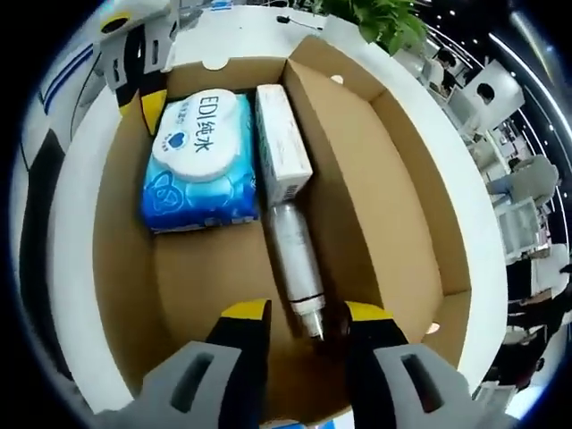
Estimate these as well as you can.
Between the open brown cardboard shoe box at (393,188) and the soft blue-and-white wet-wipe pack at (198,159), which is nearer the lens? the soft blue-and-white wet-wipe pack
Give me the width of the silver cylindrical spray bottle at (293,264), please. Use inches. about 1.1 in
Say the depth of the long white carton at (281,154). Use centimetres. about 12.9 cm
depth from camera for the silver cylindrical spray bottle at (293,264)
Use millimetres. about 140 mm
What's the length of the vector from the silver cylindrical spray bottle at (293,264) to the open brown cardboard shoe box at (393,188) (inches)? about 4.3 in
